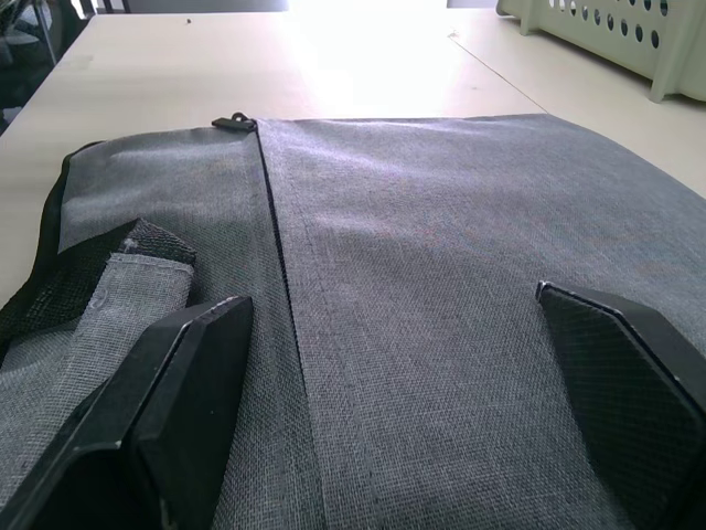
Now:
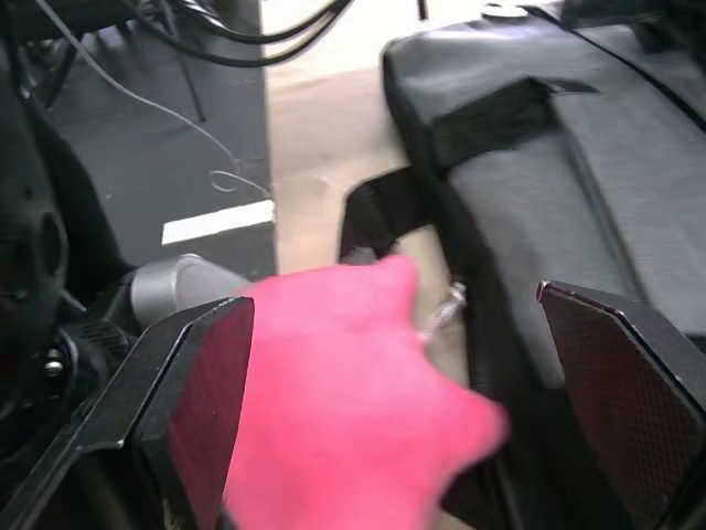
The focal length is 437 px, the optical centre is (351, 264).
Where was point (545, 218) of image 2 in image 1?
hidden
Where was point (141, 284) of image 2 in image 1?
out of view
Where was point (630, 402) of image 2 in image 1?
on the gripper
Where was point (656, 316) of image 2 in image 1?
on the gripper
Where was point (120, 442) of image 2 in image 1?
on the gripper
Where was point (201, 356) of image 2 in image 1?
on the gripper
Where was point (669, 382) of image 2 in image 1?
on the gripper
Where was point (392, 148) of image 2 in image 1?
hidden
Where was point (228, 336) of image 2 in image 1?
on the gripper
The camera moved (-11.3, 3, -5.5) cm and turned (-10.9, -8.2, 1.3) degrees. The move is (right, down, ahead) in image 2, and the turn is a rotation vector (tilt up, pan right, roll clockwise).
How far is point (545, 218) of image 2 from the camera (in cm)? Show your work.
Same point in image 1: hidden, so can't triangulate
Estimated depth ~ 16.5 cm
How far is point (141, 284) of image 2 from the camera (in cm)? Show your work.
Same point in image 1: out of view, so can't triangulate
Estimated depth ~ 36.2 cm
